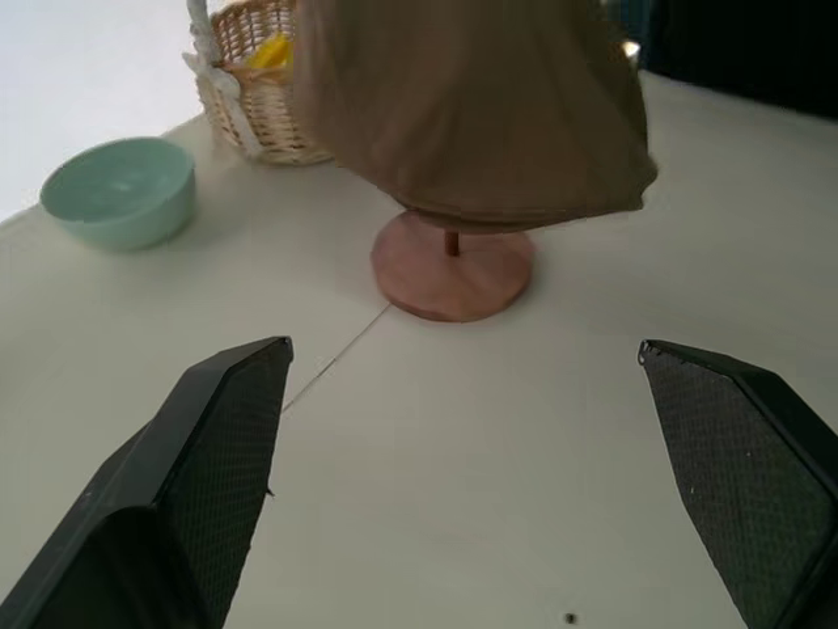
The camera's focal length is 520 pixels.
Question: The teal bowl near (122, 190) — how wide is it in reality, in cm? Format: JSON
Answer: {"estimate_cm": 13.2}

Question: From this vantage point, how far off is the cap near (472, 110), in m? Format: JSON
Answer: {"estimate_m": 0.244}

